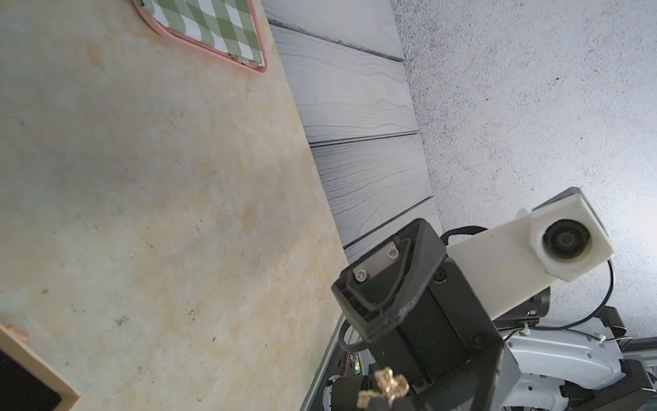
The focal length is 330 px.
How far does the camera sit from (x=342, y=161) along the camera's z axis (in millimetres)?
706

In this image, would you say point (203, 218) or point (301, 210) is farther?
point (301, 210)

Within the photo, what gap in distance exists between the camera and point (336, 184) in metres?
0.722

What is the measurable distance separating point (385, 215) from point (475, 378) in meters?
0.597

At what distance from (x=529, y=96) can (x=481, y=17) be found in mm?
168

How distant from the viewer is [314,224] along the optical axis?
0.635 metres

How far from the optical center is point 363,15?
63.2cm

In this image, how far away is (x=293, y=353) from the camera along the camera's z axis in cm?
48.0

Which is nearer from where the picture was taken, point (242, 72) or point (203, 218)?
point (203, 218)

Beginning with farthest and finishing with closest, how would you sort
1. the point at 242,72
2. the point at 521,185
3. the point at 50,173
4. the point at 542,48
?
1. the point at 521,185
2. the point at 542,48
3. the point at 242,72
4. the point at 50,173

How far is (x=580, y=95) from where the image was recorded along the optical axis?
565mm

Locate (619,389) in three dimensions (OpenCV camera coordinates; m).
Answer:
(0.319, 0.189, 0.308)

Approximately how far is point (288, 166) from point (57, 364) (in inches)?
15.79

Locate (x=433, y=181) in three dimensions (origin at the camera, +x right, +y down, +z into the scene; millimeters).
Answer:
(242, -48, 720)

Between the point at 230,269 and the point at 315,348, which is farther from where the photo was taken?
the point at 315,348

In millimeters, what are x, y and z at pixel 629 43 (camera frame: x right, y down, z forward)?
(530, -269, 514)

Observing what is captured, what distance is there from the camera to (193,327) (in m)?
0.336

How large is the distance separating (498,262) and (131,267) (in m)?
0.284

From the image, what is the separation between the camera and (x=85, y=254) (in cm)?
26.9

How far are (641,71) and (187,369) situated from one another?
802 mm

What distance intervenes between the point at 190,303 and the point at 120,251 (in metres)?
0.079

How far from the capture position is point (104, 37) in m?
0.327

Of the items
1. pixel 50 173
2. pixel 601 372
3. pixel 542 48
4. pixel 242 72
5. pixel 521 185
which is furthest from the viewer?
pixel 521 185
